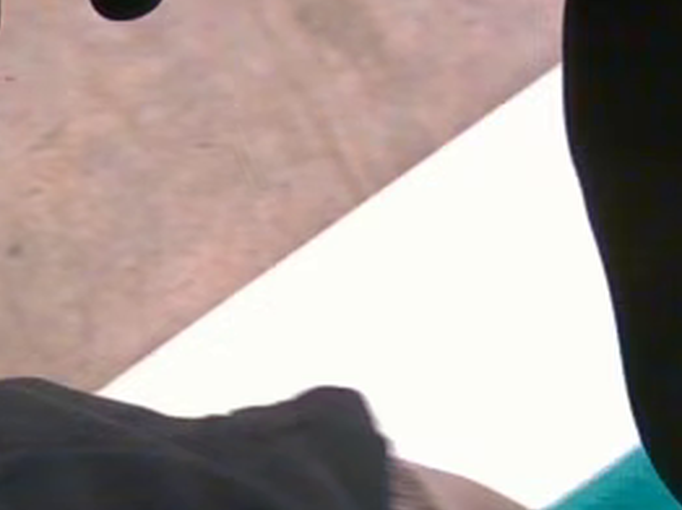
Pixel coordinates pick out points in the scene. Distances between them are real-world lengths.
* **est. distance the point at (105,149) to the point at (149,87):** 0.04 meters
* **direct distance the point at (363,266)–the point at (534,258):** 0.12 meters
* **direct distance the point at (274,1)–the point at (449,6):** 0.12 meters
* **the point at (363,266) depth from viewpoint:** 0.57 meters
* **the point at (274,1) depth (from camera):** 0.64 meters
* **depth at the point at (449,6):** 0.69 meters
* **the point at (149,87) camera depth:** 0.61 meters
